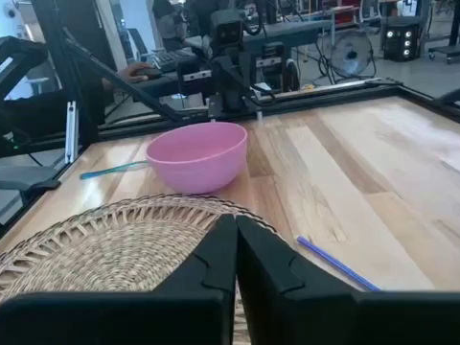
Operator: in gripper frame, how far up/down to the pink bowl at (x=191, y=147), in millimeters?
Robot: Down: 89 mm.
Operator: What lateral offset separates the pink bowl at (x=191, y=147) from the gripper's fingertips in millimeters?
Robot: Left: 36 mm.
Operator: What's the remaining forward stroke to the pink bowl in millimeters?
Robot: Approximately 424 mm.
